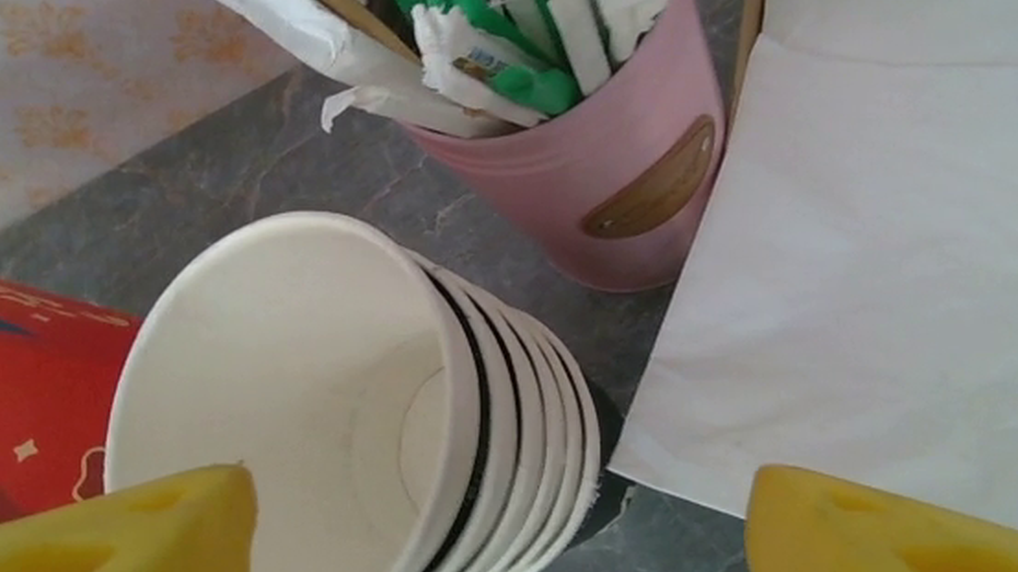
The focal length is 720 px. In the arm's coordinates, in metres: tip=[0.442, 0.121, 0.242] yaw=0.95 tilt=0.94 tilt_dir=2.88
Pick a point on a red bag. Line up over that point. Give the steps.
Red bag: pixel (11, 368)
Spot straight below the gripper: (706, 518)
Offset right in the image ≈ -0.173 m
Offset up in the image ≈ 0.040 m
Image right, in the arm's axes = (cos(yaw), sin(yaw)) = (cos(0.95), sin(0.95)) = (0.582, 0.813)
Image up, in the arm's axes = (-sin(yaw), cos(yaw)) = (-0.813, 0.582)
Move = offset right × image right + offset up × image up = -0.173 × (0.582, 0.813) + 0.040 × (-0.813, 0.582) = (-0.133, -0.117) m
Target = tip + move = (0.442, 0.121) + (-0.133, -0.117) = (0.309, 0.004) m
Length of the move = √((-0.133)² + (-0.117)²) = 0.177 m
Lined up before moving (within 0.02 m)? 0.177 ≥ 0.02, so no
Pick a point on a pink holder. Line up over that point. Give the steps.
Pink holder: pixel (606, 181)
Spot straight below the gripper: (706, 518)
Offset right in the image ≈ -0.014 m
Offset up in the image ≈ 0.099 m
Image right, in the arm's axes = (cos(yaw), sin(yaw)) = (cos(0.95), sin(0.95)) = (0.582, 0.813)
Image up, in the arm's axes = (-sin(yaw), cos(yaw)) = (-0.813, 0.582)
Move = offset right × image right + offset up × image up = -0.014 × (0.582, 0.813) + 0.099 × (-0.813, 0.582) = (-0.089, 0.046) m
Target = tip + move = (0.442, 0.121) + (-0.089, 0.046) = (0.353, 0.167) m
Length of the move = √((-0.089)² + 0.046²) = 0.100 m
Lined up before moving (within 0.02 m)? 0.100 ≥ 0.02, so no
